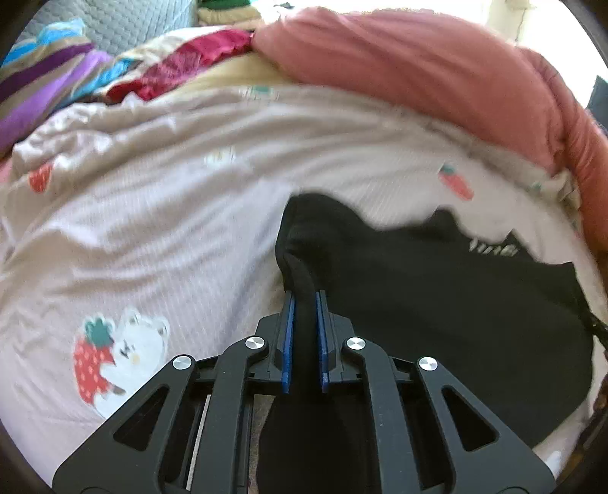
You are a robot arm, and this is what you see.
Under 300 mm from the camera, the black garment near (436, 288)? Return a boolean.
true
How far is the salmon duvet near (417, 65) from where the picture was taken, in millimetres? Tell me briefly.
In this image, the depth of the salmon duvet near (417, 65) is roughly 263 mm.
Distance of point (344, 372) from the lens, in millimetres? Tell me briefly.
In this image, the depth of point (344, 372) is roughly 65 mm.
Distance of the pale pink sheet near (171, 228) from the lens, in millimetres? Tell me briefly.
The pale pink sheet near (171, 228) sits 175 mm from the camera.
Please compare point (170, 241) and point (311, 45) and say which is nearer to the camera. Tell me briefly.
Between point (170, 241) and point (311, 45), the lens is nearest to point (170, 241).
